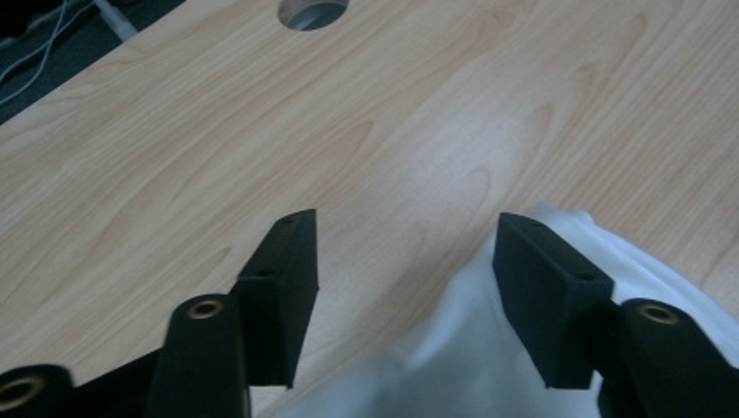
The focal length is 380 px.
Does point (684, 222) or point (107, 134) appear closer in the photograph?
point (684, 222)

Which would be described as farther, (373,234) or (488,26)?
(488,26)

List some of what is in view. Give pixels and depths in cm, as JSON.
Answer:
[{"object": "cloth", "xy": [436, 373], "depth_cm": 14.0}]

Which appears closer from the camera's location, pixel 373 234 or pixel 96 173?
pixel 373 234

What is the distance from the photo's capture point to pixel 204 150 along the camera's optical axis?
0.703 ft

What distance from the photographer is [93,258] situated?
195 millimetres

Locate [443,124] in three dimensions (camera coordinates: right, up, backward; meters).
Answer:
(0.039, 0.045, -0.198)

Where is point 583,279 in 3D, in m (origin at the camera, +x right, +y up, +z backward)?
(0.039, -0.013, -0.069)

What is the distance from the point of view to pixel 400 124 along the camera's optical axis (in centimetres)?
20.2

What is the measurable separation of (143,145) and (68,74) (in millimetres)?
1563

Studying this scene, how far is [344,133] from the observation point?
0.673 ft

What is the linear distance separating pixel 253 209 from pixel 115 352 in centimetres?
8.9

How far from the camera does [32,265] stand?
0.20 m

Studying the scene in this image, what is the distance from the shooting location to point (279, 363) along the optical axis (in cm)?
7.6

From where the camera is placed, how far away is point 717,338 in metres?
0.12

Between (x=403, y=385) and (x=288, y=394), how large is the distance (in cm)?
4.9

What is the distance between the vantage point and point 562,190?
0.17 metres

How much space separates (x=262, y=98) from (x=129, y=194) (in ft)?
0.30
